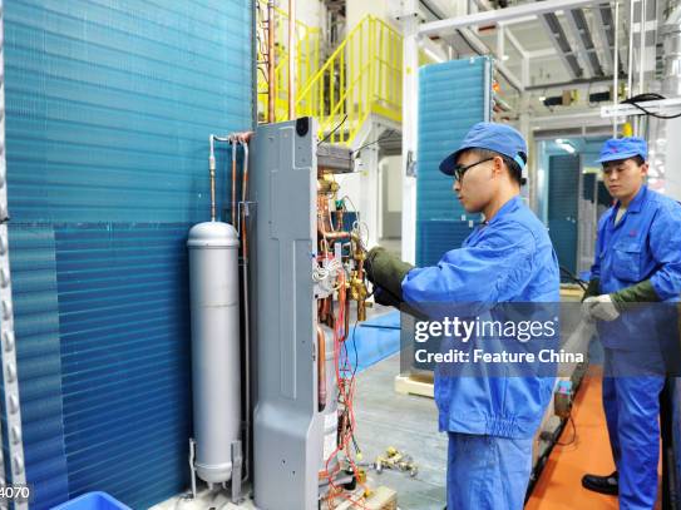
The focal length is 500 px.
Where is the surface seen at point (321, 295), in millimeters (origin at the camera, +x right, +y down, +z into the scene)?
(-78, 165, 2036)

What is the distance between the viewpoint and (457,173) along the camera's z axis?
72.7 inches

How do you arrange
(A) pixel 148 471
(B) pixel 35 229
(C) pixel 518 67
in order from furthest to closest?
(C) pixel 518 67
(A) pixel 148 471
(B) pixel 35 229

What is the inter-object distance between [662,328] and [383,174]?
9805 mm

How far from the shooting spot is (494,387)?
1718mm

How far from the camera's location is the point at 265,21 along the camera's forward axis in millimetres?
2713

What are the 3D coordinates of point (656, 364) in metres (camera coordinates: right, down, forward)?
(1.55, 0.54, 2.46)

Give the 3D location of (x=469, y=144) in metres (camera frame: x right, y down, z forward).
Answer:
(0.46, -0.39, 1.77)

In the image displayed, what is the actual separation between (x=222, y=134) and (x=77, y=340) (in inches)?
42.7

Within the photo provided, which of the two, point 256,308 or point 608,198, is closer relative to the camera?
point 256,308

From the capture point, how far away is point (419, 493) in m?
2.75

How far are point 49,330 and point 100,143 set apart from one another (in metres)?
0.72

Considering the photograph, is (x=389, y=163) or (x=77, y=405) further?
(x=389, y=163)

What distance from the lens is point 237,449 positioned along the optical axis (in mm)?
2177

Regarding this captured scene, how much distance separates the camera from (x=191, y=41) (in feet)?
7.05

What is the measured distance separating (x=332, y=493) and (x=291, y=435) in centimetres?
52

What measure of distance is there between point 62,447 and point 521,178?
197cm

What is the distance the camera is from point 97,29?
1.84 meters

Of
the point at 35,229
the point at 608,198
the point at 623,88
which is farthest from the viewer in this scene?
the point at 608,198

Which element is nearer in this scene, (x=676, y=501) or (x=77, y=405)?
(x=77, y=405)

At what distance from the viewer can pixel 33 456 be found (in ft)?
5.65

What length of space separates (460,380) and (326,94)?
715cm

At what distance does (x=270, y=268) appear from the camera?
2133 millimetres
